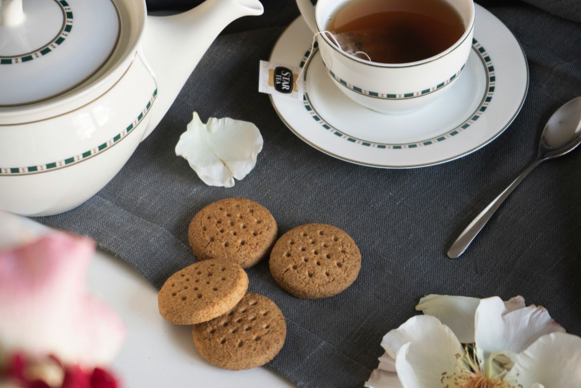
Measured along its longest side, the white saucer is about fifteen centimetres.
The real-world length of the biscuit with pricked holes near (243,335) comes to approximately five centimetres.
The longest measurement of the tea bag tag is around three centimetres.
